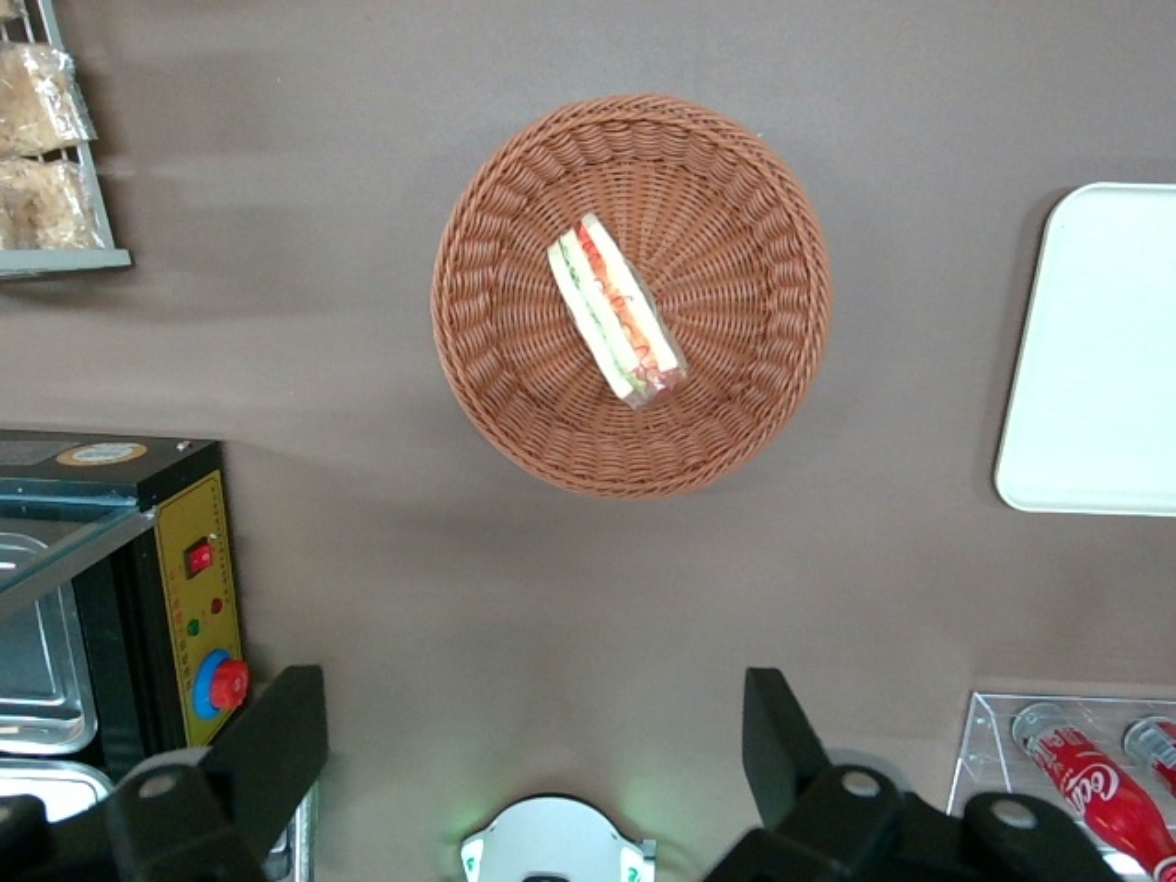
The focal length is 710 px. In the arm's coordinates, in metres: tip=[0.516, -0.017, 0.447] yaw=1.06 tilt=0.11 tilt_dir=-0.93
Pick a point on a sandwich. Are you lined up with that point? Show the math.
Sandwich: pixel (616, 311)
Going straight down, the gripper lands at: (597, 376)
Gap right in the image ~ 0.016 m
Gap up in the image ~ 0.058 m
Image right, in the arm's axes = (cos(yaw), sin(yaw)) = (cos(1.06), sin(1.06)) = (0.489, 0.872)
Image up, in the arm's axes = (-sin(yaw), cos(yaw)) = (-0.872, 0.489)
Move = gap right * image right + gap up * image up = 0.016 * (0.489, 0.872) + 0.058 * (-0.872, 0.489) = (-0.043, 0.042) m
New position = tip + move = (0.516, -0.017) + (-0.043, 0.042) = (0.473, 0.025) m
Length of the move = sqrt((-0.043)**2 + 0.042**2) = 0.060 m
Lined up (within 0.02 m)? 0.060 >= 0.02, so no
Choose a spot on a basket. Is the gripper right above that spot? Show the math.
Basket: pixel (735, 395)
Going straight down, the gripper lands at: (597, 376)
Gap right in the image ~ 0.112 m
Gap up in the image ~ -0.016 m
Image right, in the arm's axes = (cos(yaw), sin(yaw)) = (cos(1.06), sin(1.06)) = (0.489, 0.872)
Image up, in the arm's axes = (-sin(yaw), cos(yaw)) = (-0.872, 0.489)
Move = gap right * image right + gap up * image up = 0.112 * (0.489, 0.872) + (-0.016) * (-0.872, 0.489) = (0.069, 0.090) m
New position = tip + move = (0.516, -0.017) + (0.069, 0.090) = (0.585, 0.073) m
Length of the move = sqrt(0.069**2 + 0.090**2) = 0.113 m
Lined up (within 0.02 m)? 0.113 >= 0.02, so no
